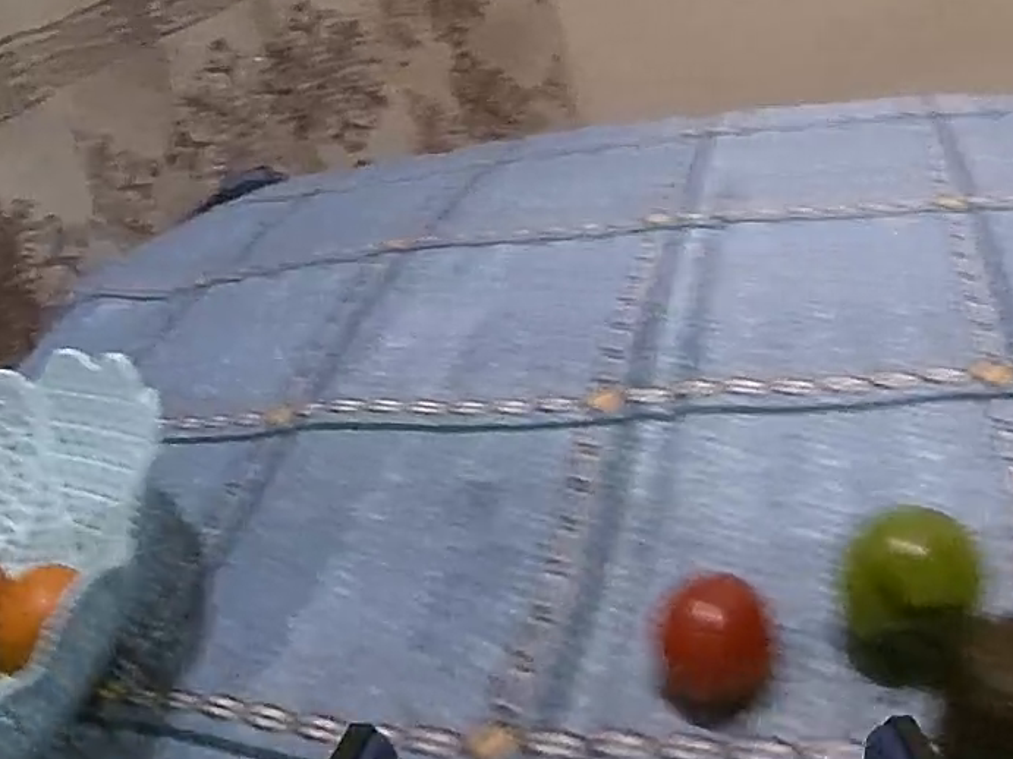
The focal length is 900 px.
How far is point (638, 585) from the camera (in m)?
0.23
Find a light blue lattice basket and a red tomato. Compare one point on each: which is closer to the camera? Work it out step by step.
Light blue lattice basket: pixel (52, 447), depth ≈ 29.6 cm
Red tomato: pixel (714, 638), depth ≈ 19.2 cm
Compare the depths: 19.2 < 29.6
Closer: red tomato
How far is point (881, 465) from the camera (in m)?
0.25
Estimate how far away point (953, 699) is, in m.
0.17
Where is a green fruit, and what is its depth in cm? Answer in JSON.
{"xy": [912, 563], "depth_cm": 18.6}
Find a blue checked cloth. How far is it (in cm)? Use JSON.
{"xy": [933, 356], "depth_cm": 28.0}
